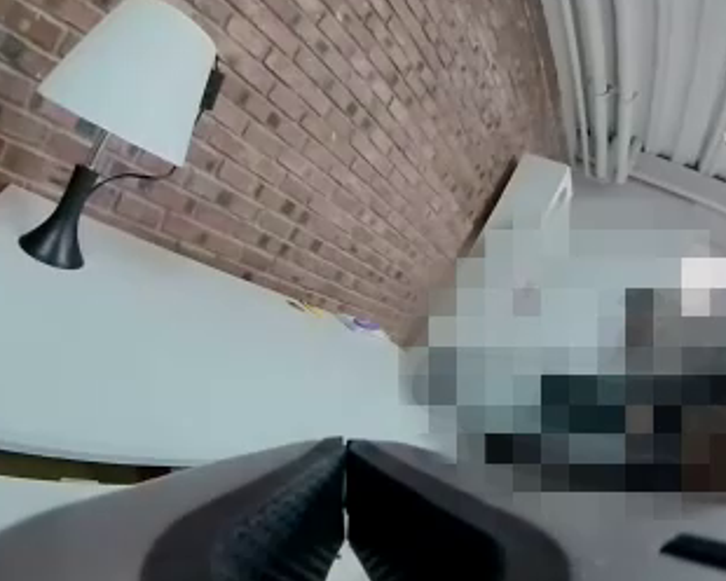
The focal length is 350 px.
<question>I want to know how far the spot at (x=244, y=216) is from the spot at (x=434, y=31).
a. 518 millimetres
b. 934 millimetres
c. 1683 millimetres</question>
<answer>b</answer>
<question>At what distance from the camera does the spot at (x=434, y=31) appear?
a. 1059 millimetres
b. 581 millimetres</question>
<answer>a</answer>
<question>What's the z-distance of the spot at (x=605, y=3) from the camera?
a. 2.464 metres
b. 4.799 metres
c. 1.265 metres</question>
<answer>c</answer>
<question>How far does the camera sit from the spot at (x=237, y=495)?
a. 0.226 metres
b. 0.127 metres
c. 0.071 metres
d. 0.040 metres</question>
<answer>c</answer>
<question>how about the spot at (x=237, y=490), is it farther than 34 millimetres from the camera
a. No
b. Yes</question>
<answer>b</answer>
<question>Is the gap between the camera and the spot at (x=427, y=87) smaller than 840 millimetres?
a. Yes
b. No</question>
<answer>b</answer>
